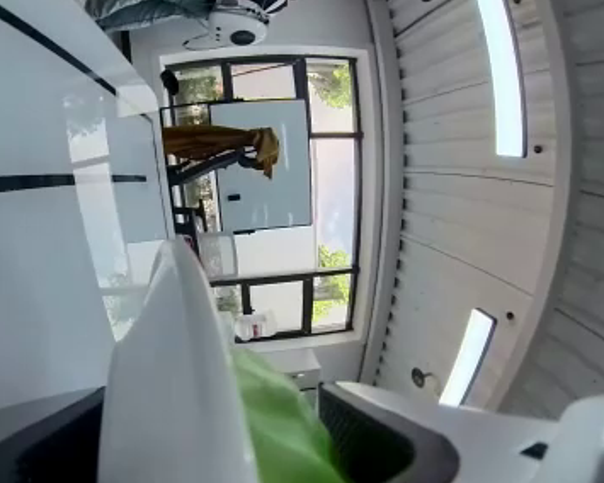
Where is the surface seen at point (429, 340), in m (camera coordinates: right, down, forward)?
(1.381, 0.992, 2.640)

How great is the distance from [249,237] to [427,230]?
6.227ft

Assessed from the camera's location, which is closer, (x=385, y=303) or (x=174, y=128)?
(x=174, y=128)

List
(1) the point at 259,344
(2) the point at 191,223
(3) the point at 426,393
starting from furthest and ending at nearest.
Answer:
1. (1) the point at 259,344
2. (3) the point at 426,393
3. (2) the point at 191,223

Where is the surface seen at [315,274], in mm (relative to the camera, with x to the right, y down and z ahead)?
(177, 412, 3299)

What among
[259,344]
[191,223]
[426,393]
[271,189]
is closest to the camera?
[191,223]

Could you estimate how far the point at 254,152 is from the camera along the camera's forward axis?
4.510ft

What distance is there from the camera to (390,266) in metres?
3.184

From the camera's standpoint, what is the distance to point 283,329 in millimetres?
3425

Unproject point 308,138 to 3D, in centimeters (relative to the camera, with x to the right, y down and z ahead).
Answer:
(8.9, -92.0, 231.9)

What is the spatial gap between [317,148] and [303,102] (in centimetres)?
77.5

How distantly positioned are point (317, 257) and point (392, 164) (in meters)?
1.374

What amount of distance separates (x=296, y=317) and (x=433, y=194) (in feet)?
7.092

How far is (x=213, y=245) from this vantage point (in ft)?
7.075

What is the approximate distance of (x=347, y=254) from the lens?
134.85 inches

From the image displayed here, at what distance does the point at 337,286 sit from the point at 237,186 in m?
1.975

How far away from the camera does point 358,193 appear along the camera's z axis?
325.4 centimetres

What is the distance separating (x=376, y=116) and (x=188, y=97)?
2.054m

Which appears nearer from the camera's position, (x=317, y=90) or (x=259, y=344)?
(x=317, y=90)

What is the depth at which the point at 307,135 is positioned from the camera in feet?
7.561

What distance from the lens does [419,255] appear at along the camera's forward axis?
110.60 inches

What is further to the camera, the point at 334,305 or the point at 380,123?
the point at 334,305

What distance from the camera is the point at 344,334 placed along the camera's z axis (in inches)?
140.54
